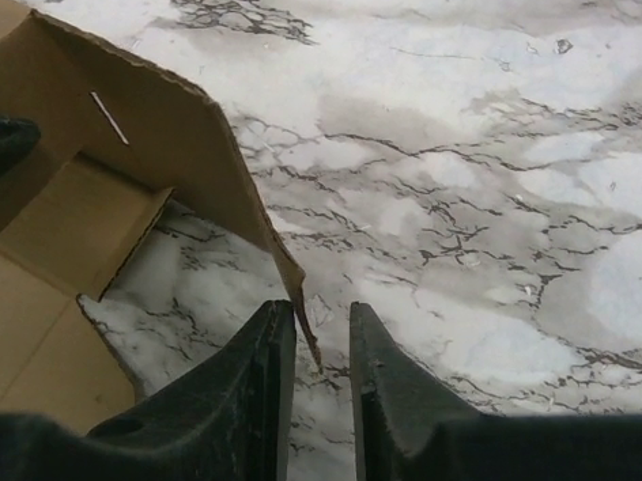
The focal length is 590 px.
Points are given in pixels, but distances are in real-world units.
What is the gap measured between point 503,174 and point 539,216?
21mm

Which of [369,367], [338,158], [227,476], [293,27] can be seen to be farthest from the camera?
[293,27]

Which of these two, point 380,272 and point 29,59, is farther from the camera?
point 380,272

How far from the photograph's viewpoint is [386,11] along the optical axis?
251mm

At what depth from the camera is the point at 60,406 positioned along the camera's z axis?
20.4cm

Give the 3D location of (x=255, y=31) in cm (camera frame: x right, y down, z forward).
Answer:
(-2.8, -9.0, 25.5)

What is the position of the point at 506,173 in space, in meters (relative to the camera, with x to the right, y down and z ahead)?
(0.069, -0.025, 0.217)

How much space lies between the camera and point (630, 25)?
0.234 m

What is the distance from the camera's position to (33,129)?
0.147 m

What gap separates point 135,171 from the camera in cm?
21.5

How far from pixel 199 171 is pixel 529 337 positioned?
120 mm

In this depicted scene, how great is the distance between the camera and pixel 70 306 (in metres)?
0.217

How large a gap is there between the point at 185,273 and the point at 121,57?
0.091 meters

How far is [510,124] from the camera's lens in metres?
0.224

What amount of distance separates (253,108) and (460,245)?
10.0 centimetres

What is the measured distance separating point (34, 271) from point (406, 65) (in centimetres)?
16.4

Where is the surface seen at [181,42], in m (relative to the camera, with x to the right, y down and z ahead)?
(-0.060, -0.086, 0.258)

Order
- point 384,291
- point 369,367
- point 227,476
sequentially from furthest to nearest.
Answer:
point 384,291 → point 369,367 → point 227,476

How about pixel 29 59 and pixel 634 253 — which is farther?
pixel 634 253

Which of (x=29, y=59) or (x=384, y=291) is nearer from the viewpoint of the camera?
(x=29, y=59)

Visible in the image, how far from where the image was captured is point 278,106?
9.45 inches

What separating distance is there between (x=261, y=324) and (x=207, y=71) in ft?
0.519

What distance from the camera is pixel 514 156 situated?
0.719 feet
